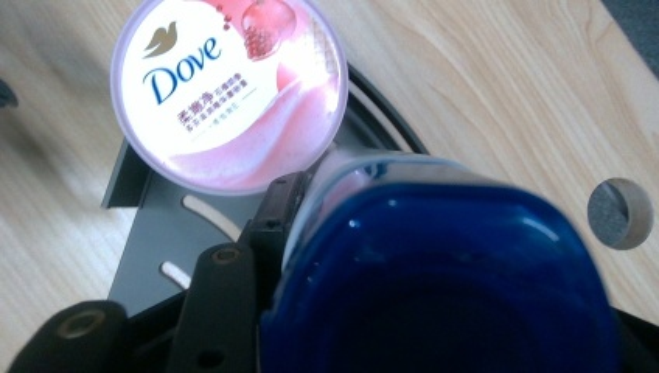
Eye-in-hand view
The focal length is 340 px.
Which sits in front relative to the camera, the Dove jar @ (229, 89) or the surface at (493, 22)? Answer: Looks like the Dove jar @ (229, 89).
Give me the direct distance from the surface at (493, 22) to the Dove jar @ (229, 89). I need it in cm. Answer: Around 19.5 centimeters.
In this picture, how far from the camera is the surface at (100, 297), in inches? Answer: Its depth is about 7.7 inches.
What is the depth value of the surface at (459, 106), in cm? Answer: The depth is 22.6 centimeters.
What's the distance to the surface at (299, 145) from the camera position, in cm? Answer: About 14.1 centimeters from the camera.
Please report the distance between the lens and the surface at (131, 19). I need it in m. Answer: The surface at (131, 19) sits about 0.138 meters away.
